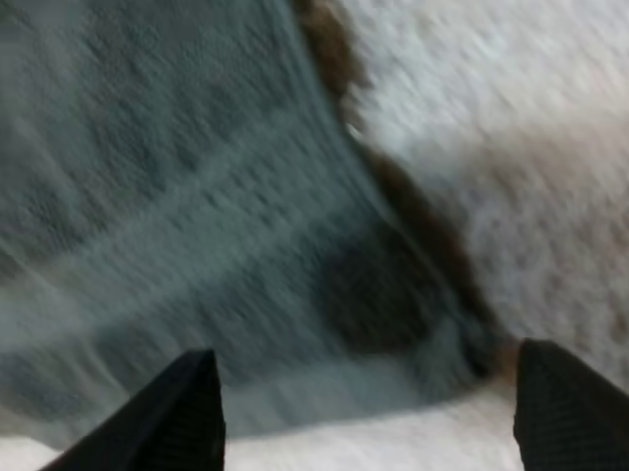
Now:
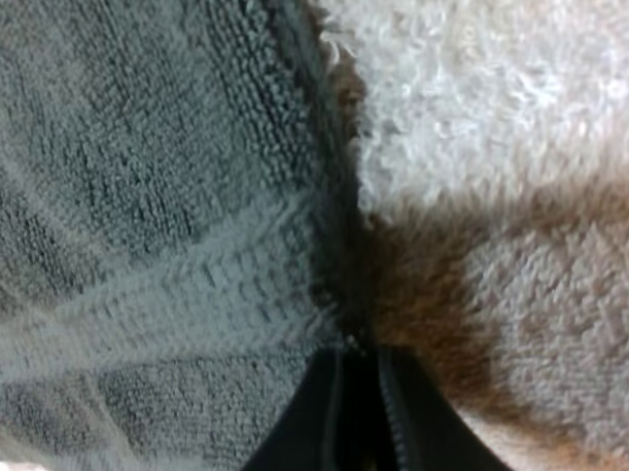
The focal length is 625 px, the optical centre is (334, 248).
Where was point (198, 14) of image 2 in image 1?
out of view
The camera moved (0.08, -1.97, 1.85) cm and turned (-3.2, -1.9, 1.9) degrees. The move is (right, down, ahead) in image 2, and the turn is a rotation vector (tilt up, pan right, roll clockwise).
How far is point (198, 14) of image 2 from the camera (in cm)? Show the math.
Same point in image 1: out of view, so can't triangulate
Estimated depth ≈ 11.6 cm
